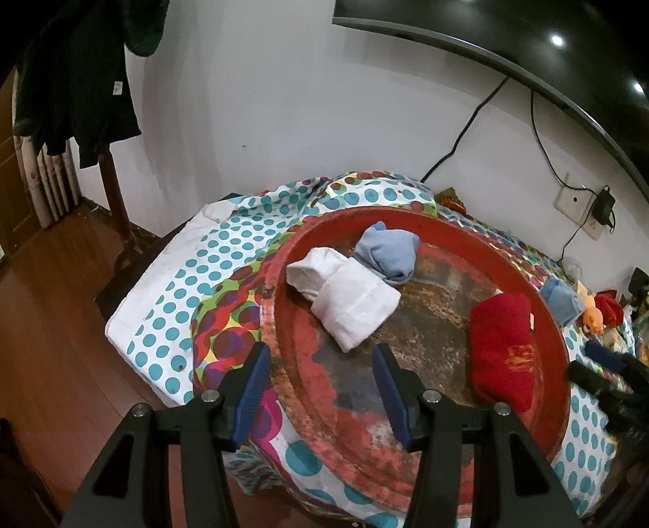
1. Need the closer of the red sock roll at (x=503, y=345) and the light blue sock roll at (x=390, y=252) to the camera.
The nearer one is the red sock roll.
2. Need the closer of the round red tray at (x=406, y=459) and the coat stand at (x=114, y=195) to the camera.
The nearer one is the round red tray.
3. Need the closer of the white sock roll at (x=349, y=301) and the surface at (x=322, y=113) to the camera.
The nearer one is the white sock roll at (x=349, y=301).
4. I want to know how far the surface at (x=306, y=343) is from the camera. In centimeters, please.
It's 18.9 cm away.
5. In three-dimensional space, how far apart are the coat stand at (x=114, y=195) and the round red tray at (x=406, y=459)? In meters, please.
0.999 m
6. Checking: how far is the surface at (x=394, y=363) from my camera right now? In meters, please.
The surface at (x=394, y=363) sits about 0.097 m away.
